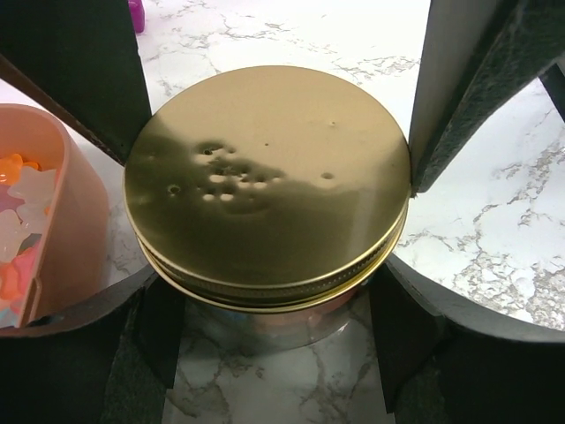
* **range to the round gold metal lid @ x=266, y=177 (metres):** 0.094
* **range to the white marble desk @ x=494, y=222 (metres):** 0.163
* **range to point x=55, y=258 (metres):** 0.113
